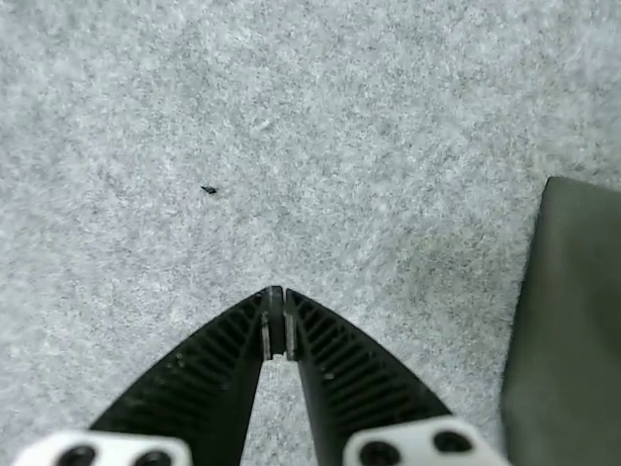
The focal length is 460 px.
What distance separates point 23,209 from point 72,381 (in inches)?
3.28

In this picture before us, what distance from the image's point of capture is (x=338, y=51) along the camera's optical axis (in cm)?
19.9

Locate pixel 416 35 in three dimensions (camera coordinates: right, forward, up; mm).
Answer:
(45, 197, 85)

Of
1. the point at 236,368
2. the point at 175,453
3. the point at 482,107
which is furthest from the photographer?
the point at 482,107

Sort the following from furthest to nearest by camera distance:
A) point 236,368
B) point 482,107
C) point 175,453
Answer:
point 482,107
point 236,368
point 175,453

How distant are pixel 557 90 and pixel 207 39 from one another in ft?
0.499

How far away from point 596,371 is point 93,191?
0.236 m

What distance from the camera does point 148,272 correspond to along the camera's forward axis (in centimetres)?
21.0

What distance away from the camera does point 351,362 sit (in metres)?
0.098

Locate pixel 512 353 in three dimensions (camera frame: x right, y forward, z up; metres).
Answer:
(0.088, 0.205, -0.053)

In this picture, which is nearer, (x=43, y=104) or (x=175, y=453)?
(x=175, y=453)

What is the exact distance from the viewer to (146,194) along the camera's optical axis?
20.8 centimetres

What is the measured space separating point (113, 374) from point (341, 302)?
111 millimetres

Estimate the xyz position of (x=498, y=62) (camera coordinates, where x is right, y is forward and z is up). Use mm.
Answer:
(80, 197, 73)

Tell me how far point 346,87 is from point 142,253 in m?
0.118

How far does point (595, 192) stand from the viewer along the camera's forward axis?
0.652 ft

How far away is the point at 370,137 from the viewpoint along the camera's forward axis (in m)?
0.201

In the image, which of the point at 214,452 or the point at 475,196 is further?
the point at 475,196

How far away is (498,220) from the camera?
201 millimetres

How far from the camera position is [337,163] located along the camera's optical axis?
0.665 ft

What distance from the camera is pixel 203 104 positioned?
0.203 m

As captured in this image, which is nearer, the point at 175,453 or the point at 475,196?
the point at 175,453

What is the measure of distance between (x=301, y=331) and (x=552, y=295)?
0.463ft
